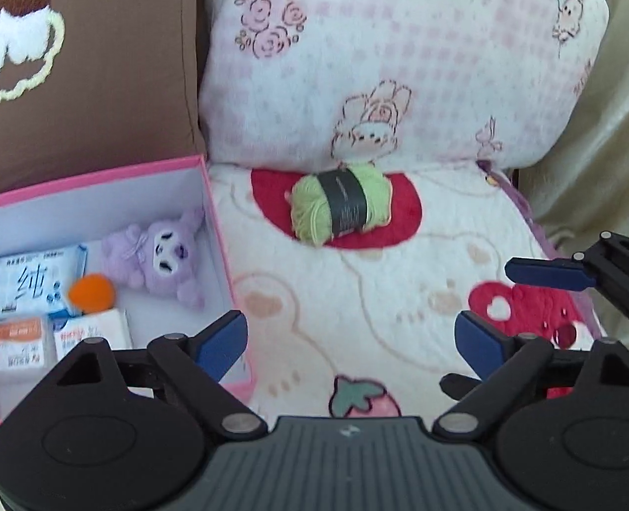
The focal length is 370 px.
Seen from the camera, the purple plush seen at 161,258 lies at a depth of 34.0cm.
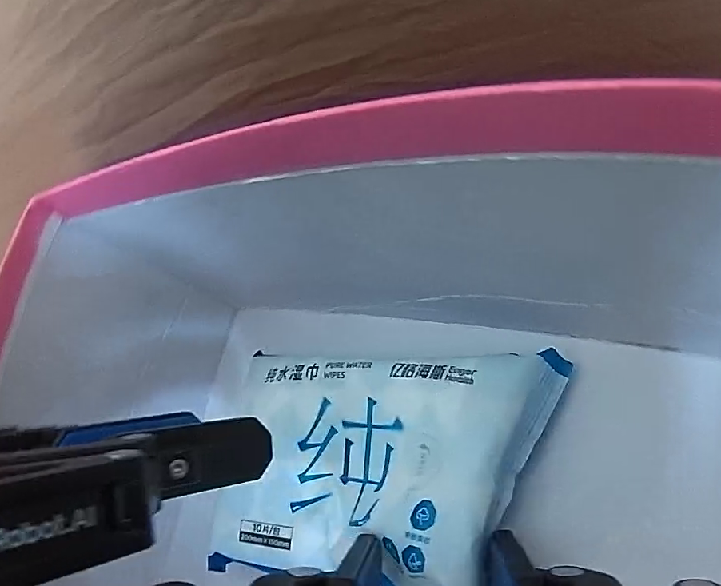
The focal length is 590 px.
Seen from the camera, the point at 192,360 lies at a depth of 24.6cm.
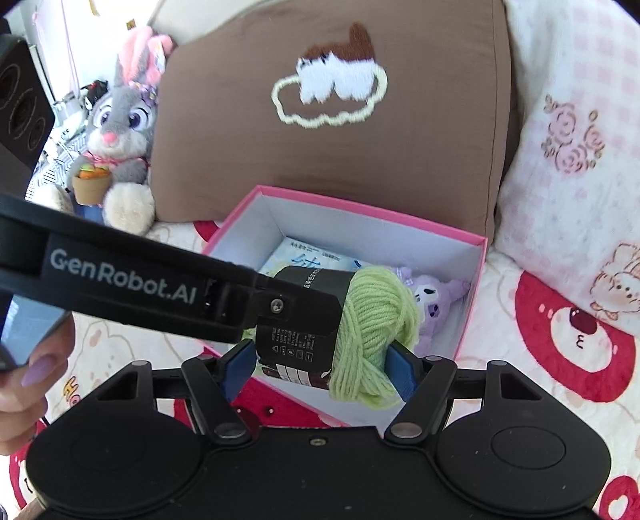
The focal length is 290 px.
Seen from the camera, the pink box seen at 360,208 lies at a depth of 31.4cm.
